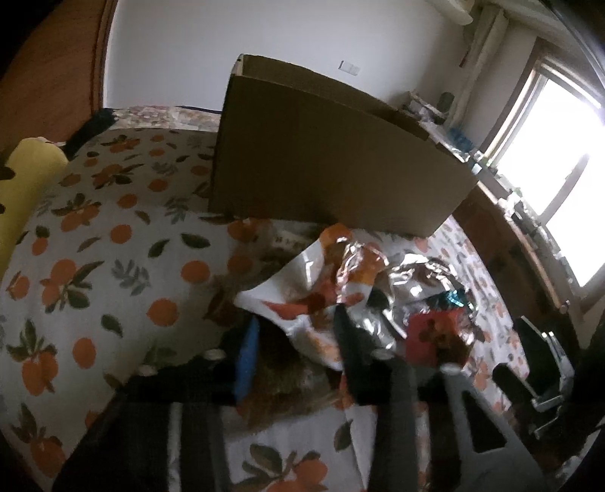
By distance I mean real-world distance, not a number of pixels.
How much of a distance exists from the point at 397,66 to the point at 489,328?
2179mm

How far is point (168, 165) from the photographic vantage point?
22.0 centimetres

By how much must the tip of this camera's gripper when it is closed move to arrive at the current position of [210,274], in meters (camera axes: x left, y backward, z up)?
(0.066, -0.031, 0.018)

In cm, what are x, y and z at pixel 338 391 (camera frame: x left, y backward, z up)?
(-2.4, -13.1, -9.1)

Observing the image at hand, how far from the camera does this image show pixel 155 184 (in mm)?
196

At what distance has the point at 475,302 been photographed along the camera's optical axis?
236 mm

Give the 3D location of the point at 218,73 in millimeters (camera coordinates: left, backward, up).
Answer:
(617, -1285, 1343)

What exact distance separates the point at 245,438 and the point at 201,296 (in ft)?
0.320

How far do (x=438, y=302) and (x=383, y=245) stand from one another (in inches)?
3.70

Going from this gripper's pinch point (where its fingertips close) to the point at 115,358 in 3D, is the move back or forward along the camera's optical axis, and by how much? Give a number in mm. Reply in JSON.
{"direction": "back", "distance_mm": 34}

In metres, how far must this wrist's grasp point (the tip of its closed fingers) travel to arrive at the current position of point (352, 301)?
0.045

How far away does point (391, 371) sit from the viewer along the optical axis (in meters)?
0.067

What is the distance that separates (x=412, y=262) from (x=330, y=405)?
174 mm

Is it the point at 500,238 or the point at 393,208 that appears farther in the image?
the point at 500,238

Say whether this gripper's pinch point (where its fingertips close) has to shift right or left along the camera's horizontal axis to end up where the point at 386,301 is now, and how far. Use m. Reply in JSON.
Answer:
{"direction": "right", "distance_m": 0.066}

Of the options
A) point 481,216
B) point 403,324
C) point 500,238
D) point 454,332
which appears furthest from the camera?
point 481,216

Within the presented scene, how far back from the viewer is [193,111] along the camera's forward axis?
86.7 cm

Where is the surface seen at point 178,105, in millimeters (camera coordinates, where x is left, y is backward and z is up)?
(977, -1393, 1168)

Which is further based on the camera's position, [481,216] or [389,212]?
[481,216]

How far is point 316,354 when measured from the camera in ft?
0.377

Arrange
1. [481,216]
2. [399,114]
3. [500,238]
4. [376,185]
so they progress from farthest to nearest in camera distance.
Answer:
[481,216], [500,238], [399,114], [376,185]

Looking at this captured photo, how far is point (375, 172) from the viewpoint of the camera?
7.61 inches

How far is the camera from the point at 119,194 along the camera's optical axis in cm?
17.1

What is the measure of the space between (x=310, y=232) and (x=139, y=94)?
201.5cm

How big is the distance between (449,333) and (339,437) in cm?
11.7

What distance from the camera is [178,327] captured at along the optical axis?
128 millimetres
